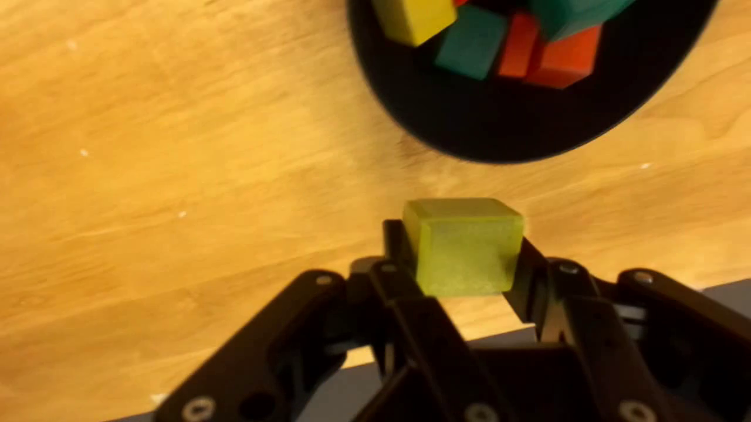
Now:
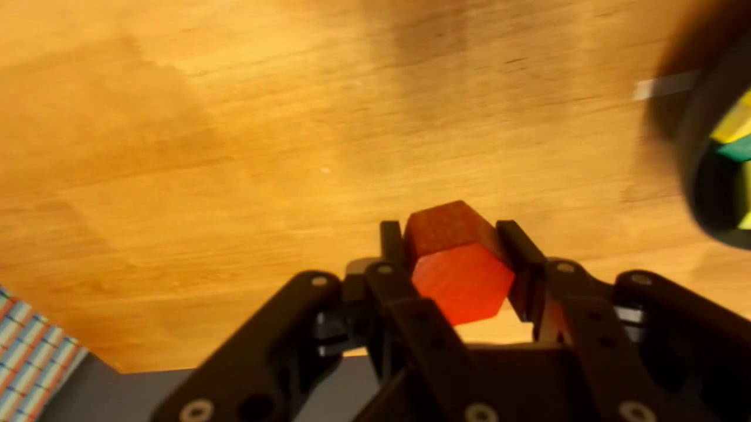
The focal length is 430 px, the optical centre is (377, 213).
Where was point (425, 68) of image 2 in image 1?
[129, 20]
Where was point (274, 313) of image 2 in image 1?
on the gripper
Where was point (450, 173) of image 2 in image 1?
[213, 141]
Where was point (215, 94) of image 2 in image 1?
out of view
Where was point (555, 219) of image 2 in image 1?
[349, 187]
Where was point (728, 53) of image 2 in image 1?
out of view
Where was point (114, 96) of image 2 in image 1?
out of view
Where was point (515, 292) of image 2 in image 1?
on the gripper
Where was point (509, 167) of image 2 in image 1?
[269, 128]
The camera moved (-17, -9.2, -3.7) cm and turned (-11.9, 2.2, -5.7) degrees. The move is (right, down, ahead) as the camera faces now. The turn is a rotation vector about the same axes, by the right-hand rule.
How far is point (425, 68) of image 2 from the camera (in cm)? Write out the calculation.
In image 1: (129, 20)
Lens distortion: small
Corrected for the turn = (129, 20) rotated by (11.9, -2.2, 5.7) degrees = (99, -137)
Shift in x = 99 − 425 = -326 px
Pixels from centre = 99 − 377 = -278 px
Depth = (focal length × move right − pixels from centre × move ahead) ÷ shift = (430 × (-17) − (-278) × (-3.7)) ÷ (-326) = (-7310 − 1028.6) ÷ (-326) = -8338.6 ÷ (-326) = 25.6 cm
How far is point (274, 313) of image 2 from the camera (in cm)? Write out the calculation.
In image 1: it moves with the camera, so can't triangulate
Depth by eye ≈ 10.3 cm
